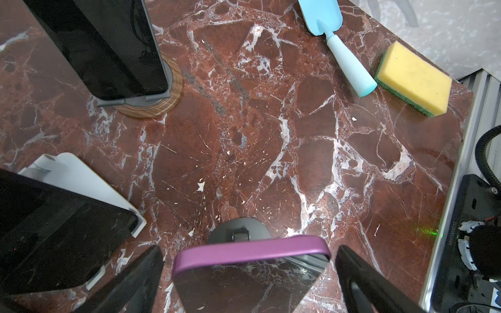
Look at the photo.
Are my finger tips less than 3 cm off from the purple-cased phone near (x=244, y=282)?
yes
